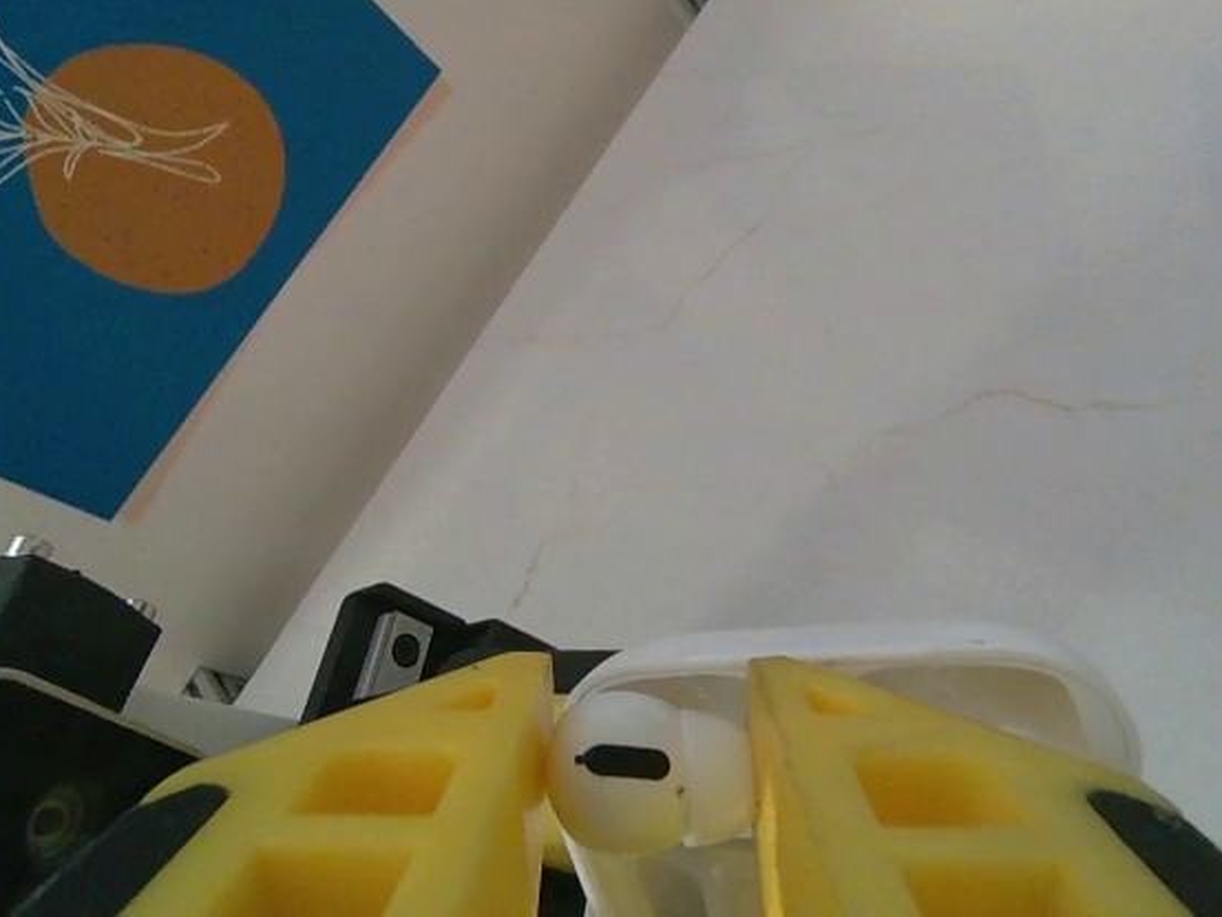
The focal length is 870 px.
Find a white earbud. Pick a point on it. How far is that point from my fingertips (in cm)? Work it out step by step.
Where the fingertips would meet: pixel (653, 697), depth ≈ 9.4 cm
White earbud: pixel (648, 774), depth ≈ 8.6 cm
Forward = object depth − fingertip depth = 8.6 − 9.4 = -0.8 cm
Right of the fingertips ≈ -0.1 cm
Down from the fingertips ≈ 0.5 cm
Straight-line distance = √(forward² + right² + down²) = √((-0.8)² + (-0.1)² + 0.5²) = 0.9 cm
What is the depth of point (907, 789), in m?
0.071
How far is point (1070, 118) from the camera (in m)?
0.473
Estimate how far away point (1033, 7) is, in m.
0.533
